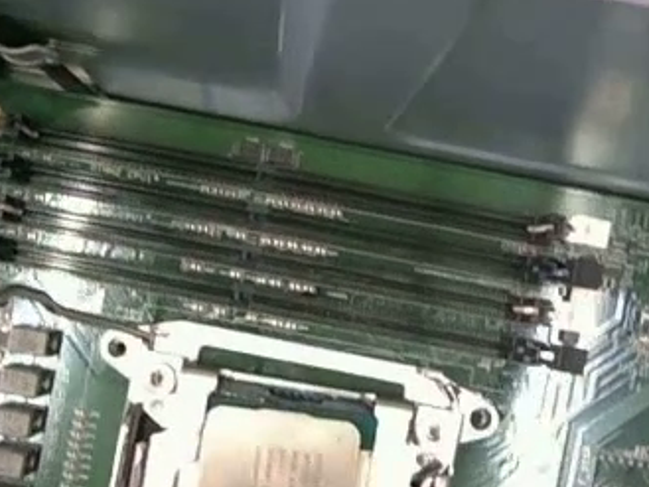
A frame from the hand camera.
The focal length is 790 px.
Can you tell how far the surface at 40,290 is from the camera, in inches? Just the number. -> 7.7
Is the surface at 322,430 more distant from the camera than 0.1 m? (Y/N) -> Y
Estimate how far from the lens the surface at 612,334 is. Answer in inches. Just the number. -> 8.2
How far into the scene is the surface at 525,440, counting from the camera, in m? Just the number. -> 0.203
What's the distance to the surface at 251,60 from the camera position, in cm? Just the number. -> 16.6
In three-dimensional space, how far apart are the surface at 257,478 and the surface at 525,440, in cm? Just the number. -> 6.9
